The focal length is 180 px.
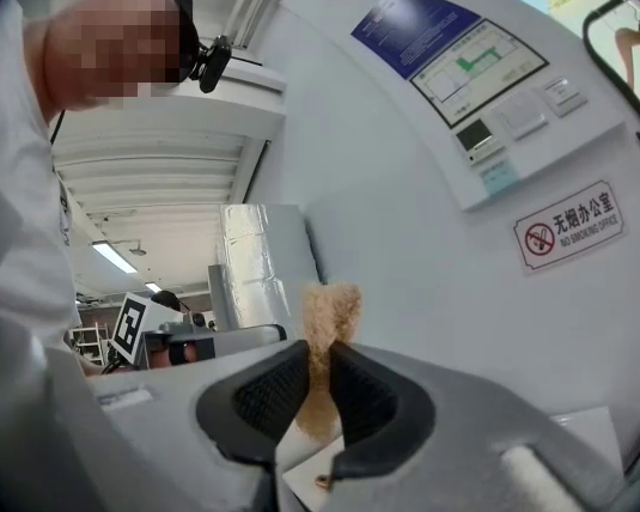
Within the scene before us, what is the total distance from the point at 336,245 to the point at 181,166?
67.68 inches

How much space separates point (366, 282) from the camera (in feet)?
1.995

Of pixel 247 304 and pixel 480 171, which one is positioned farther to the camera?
pixel 247 304

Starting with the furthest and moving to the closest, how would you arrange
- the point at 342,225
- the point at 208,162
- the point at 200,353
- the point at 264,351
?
the point at 208,162 → the point at 342,225 → the point at 200,353 → the point at 264,351

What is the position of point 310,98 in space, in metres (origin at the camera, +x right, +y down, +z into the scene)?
(-0.053, -0.826, 0.763)

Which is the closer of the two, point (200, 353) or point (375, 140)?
point (200, 353)

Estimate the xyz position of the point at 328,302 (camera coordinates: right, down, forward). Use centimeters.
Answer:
(0.5, 2.9, 11.3)

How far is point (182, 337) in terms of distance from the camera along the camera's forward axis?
135mm

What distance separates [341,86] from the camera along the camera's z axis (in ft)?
1.917

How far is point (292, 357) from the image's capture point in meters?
0.088

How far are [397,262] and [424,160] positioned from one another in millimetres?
294

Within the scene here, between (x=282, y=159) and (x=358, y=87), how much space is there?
65.0 cm

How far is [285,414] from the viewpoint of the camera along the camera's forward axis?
78mm

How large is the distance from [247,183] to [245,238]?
4.047 feet

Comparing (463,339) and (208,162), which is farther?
(208,162)

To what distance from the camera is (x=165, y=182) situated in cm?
142.8

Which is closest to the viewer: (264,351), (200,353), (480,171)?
(264,351)

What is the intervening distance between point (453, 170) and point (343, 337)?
432 millimetres

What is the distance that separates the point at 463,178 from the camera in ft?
1.019

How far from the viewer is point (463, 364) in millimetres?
357

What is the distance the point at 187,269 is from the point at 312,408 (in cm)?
476.2

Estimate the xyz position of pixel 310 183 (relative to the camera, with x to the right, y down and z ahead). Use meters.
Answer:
(-0.047, -0.348, 0.829)

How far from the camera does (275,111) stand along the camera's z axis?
3.104 feet
